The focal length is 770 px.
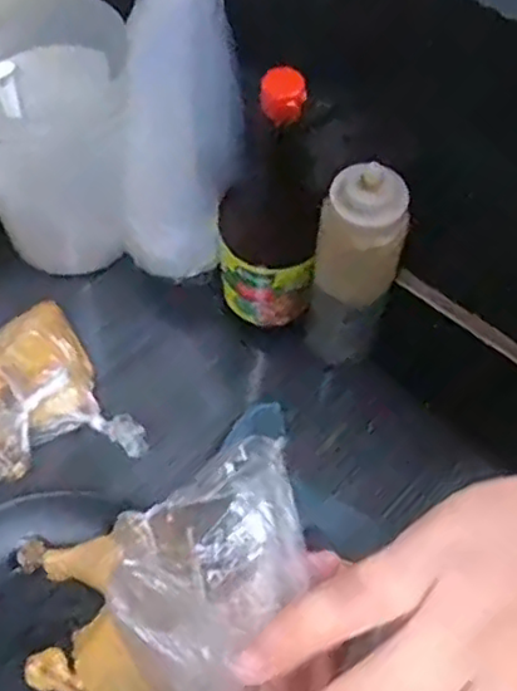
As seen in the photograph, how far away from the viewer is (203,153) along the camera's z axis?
0.616 m

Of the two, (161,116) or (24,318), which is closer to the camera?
(161,116)

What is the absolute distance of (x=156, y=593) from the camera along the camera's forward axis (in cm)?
22.8

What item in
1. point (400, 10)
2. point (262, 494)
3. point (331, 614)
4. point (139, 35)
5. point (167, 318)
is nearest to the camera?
point (331, 614)

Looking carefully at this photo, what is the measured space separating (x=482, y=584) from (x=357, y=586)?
1.30 inches

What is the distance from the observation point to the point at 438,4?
47.3cm

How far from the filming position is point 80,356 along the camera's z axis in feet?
2.299

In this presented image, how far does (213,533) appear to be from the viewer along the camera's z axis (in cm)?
27.1

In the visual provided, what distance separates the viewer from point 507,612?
7.75 inches

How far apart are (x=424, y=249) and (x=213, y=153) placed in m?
0.187

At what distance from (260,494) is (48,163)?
476 mm

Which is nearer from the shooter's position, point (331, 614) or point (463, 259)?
point (331, 614)

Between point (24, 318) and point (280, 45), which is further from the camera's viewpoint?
point (24, 318)

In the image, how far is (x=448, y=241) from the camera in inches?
23.82

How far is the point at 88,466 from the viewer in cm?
69.0

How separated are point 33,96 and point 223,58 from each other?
26.1cm

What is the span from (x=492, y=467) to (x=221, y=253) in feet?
0.990

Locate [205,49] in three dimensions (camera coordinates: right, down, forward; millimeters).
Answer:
(-38, -208, 534)

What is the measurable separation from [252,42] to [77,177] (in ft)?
0.635

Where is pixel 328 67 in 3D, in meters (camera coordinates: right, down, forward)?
(0.052, -0.208, 0.571)

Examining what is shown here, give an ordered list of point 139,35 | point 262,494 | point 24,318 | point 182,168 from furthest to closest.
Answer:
point 24,318, point 182,168, point 139,35, point 262,494

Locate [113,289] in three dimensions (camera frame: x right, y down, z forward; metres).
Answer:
(-0.162, -0.063, 0.849)

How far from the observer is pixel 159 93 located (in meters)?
0.589
